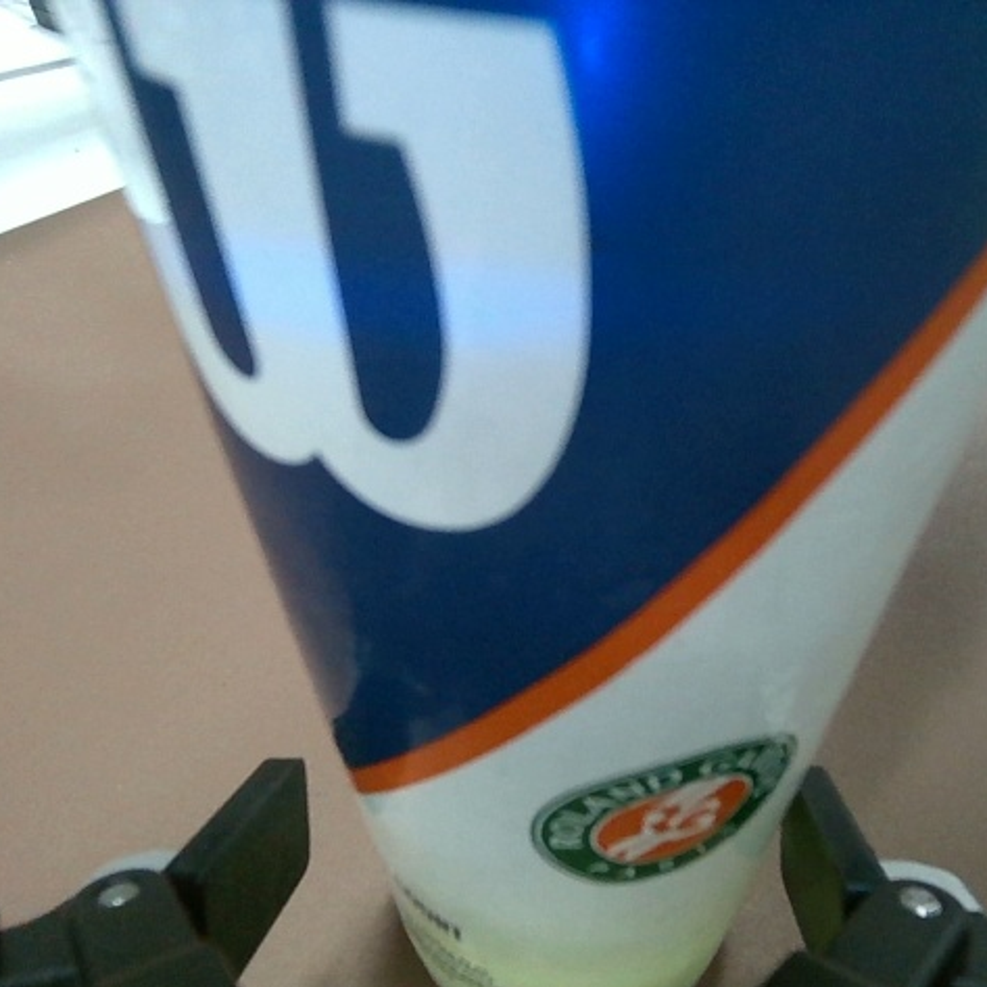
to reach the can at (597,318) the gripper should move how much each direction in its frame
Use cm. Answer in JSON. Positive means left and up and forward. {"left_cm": -1.1, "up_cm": 8.4, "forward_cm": -10.8}
